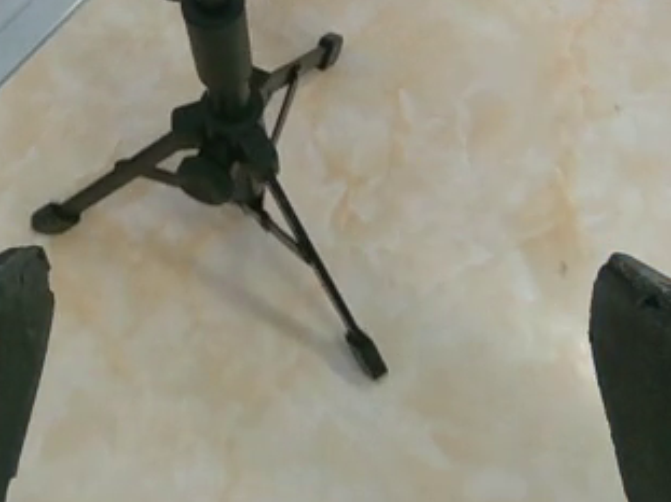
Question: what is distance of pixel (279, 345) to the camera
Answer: 40.0 cm

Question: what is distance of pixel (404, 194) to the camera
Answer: 42.4 cm

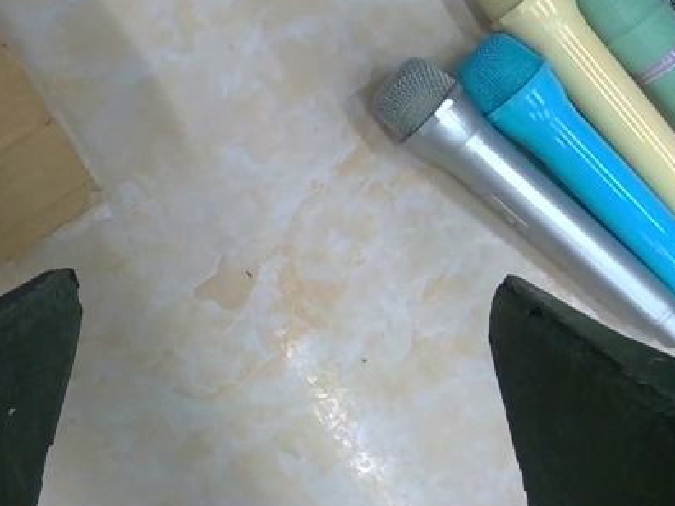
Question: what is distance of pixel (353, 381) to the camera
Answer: 43.4 cm

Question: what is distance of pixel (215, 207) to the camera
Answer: 42.2 cm

